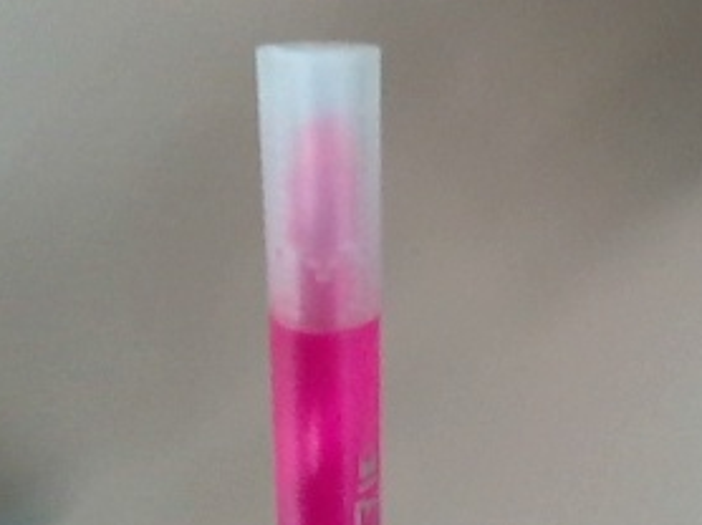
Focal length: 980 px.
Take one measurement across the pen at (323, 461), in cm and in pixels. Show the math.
True size ≈ 1.4 cm
Endpoints: (276, 462), (377, 461)
Size in pixels = √((377 - 276)² + (462 - 461)²) = 101 px
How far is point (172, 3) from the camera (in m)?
0.21
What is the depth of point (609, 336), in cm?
27.5
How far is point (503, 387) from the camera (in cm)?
29.3
